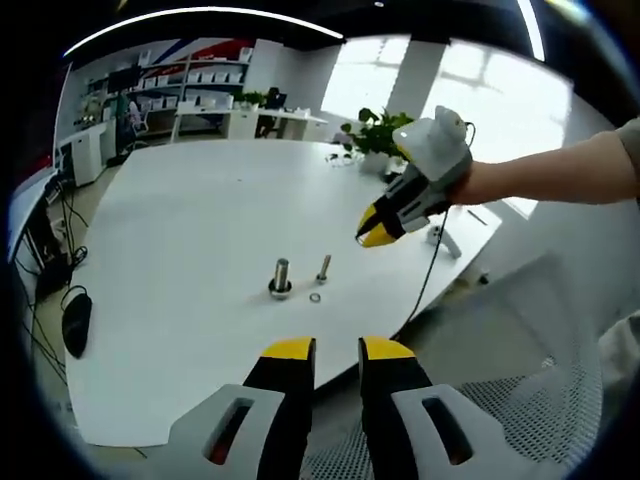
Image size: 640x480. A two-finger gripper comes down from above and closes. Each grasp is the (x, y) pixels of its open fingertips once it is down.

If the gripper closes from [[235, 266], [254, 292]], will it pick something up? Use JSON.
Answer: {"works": false, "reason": "misses"}

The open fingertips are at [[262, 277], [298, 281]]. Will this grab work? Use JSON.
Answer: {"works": true}

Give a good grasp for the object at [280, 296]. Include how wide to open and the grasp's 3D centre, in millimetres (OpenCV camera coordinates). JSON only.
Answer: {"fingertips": [[262, 276], [299, 282]], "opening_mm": 57, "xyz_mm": [-81, 53, 304]}

